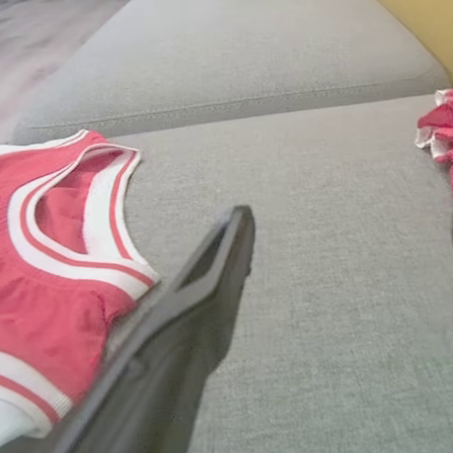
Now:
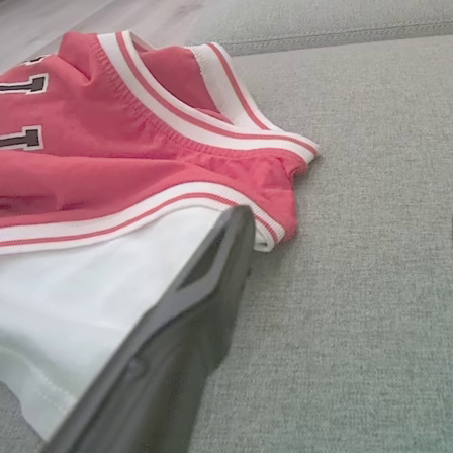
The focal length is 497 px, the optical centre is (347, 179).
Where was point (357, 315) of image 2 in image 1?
out of view
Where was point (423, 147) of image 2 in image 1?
hidden
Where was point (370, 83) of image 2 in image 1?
[183, 179]
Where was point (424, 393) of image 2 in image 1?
out of view
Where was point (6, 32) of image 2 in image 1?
out of view
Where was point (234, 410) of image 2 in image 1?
out of view
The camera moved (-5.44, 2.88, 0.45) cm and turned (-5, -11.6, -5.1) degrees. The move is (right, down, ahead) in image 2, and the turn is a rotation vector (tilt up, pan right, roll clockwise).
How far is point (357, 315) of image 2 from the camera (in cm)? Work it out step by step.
In image 1: out of view, so can't triangulate
Depth ≈ 18.4 cm
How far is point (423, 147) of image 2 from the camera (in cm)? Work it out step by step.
In image 1: hidden, so can't triangulate
Depth ≈ 26.4 cm
